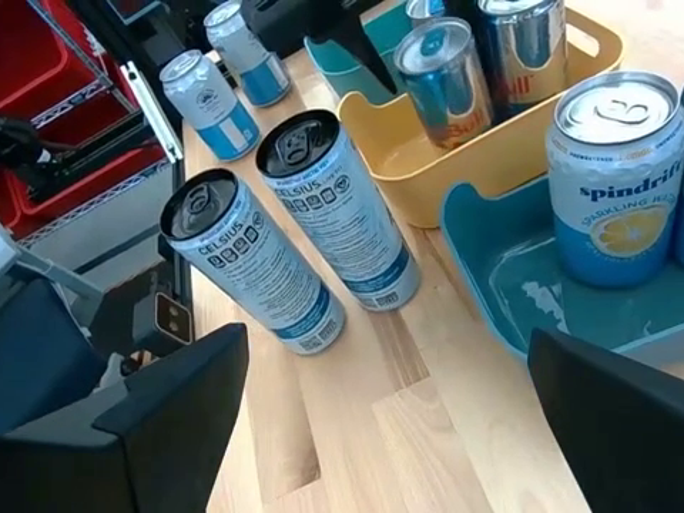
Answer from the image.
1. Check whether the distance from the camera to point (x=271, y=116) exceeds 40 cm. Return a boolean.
True
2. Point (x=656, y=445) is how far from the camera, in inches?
2.7 in or so.
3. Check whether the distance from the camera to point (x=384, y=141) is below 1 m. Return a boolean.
True
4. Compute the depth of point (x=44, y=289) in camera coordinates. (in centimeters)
About 115.7 cm from the camera.
